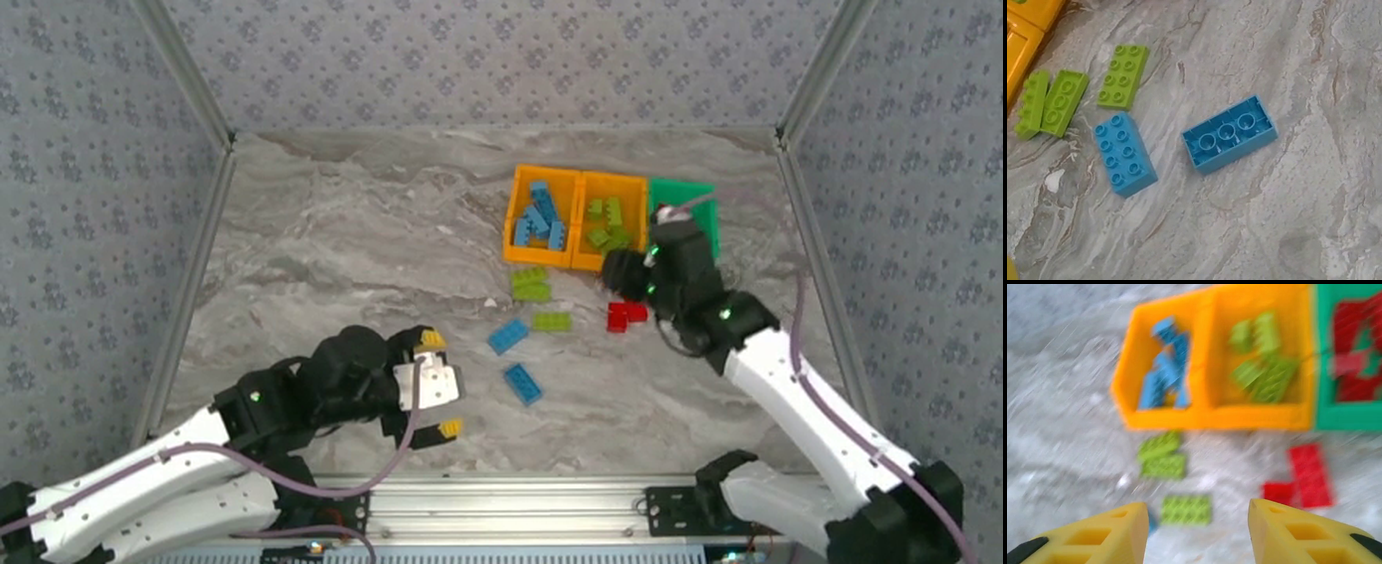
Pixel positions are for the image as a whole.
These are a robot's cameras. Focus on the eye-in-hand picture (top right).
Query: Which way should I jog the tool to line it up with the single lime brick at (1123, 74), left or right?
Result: left
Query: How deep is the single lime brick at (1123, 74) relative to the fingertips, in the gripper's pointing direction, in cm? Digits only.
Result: 26.8
